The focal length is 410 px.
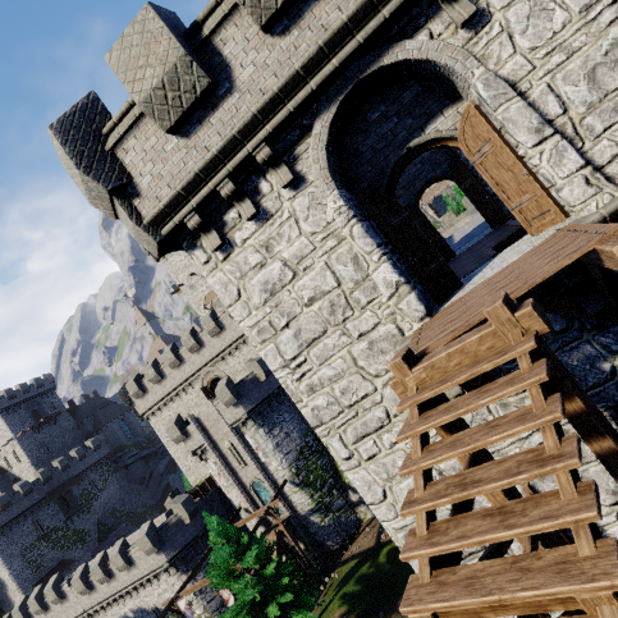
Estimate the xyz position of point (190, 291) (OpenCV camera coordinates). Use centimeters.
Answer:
(-1539, -253, 5355)

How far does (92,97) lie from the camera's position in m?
8.45

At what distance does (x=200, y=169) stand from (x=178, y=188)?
0.61 metres

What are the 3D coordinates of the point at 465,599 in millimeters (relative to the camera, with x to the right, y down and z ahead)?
(1185, 2178, 3286)

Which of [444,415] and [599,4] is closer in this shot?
[444,415]

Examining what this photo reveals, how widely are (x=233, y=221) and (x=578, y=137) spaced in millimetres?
6247

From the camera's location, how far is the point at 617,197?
5.77 meters

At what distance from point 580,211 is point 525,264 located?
1.38 meters

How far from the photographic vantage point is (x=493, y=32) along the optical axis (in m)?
6.12

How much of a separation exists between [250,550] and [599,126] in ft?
89.6

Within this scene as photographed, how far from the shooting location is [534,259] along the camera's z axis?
584 cm

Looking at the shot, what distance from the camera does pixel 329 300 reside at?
26.1 feet

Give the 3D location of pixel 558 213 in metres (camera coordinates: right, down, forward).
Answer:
(4.28, -1.66, 6.77)

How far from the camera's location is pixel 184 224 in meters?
8.45

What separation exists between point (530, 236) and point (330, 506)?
35.0 m

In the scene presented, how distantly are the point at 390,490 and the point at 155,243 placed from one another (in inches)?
269

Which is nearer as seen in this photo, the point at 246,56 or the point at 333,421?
the point at 246,56

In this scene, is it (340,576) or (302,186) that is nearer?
(302,186)

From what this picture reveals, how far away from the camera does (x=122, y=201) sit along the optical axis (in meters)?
8.33

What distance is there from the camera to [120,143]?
8.21m

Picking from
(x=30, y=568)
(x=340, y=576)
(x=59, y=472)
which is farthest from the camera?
(x=59, y=472)

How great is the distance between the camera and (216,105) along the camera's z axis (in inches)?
290

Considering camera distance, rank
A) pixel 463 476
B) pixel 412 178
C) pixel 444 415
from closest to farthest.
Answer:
1. pixel 463 476
2. pixel 444 415
3. pixel 412 178
